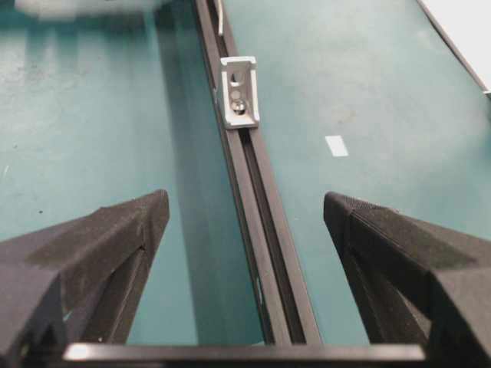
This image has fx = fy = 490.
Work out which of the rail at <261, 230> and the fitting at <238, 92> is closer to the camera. The rail, I think.
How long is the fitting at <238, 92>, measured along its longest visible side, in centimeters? 3.8 centimeters, roughly.
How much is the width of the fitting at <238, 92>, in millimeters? I'd put it at 19 millimeters.
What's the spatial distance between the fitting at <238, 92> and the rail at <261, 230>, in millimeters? About 89 millimeters.
